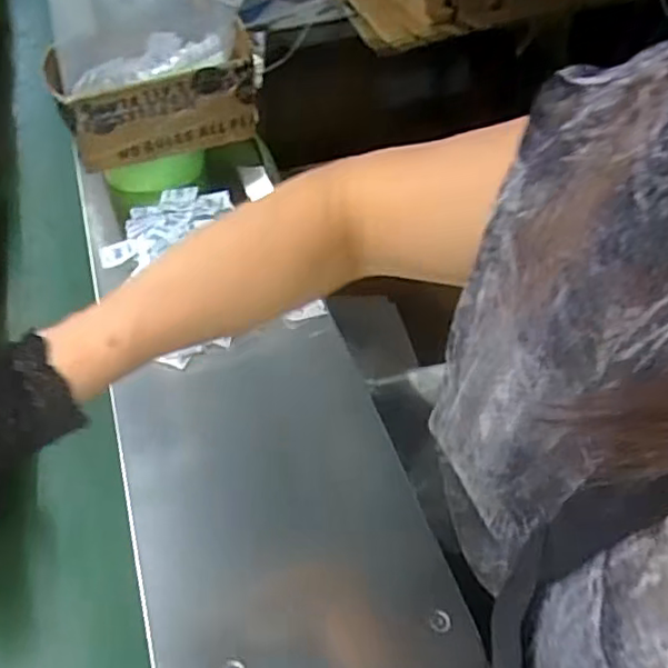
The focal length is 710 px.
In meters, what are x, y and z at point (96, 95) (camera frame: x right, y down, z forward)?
(-0.268, -0.269, 0.760)

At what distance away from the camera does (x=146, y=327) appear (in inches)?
14.01

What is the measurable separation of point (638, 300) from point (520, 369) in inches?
2.47

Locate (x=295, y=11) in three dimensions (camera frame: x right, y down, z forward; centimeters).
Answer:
(-7.3, -55.9, 123.2)

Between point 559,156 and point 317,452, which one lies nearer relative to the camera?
point 559,156

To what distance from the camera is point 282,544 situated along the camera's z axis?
639mm

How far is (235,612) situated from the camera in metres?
0.60

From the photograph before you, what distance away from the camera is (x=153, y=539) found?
0.60 m

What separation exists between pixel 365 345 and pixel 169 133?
0.41 metres

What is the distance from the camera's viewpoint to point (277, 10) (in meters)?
1.24

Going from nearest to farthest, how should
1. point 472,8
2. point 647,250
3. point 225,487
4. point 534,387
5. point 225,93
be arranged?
point 647,250 → point 534,387 → point 225,487 → point 225,93 → point 472,8

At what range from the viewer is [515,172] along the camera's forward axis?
0.911 feet

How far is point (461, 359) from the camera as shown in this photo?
314 mm

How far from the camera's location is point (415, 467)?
93.5cm

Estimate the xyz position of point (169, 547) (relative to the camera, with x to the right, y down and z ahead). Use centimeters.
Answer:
(-14.6, 18.7, 60.5)

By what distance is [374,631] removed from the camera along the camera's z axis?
63.0cm

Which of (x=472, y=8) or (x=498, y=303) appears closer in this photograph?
(x=498, y=303)

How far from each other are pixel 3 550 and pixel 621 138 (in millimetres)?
567

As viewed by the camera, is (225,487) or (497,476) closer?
(497,476)

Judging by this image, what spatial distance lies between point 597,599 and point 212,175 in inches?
30.46

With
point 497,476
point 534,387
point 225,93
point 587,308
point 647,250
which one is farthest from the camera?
point 225,93

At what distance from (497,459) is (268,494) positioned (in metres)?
0.36

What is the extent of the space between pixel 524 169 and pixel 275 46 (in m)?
1.05
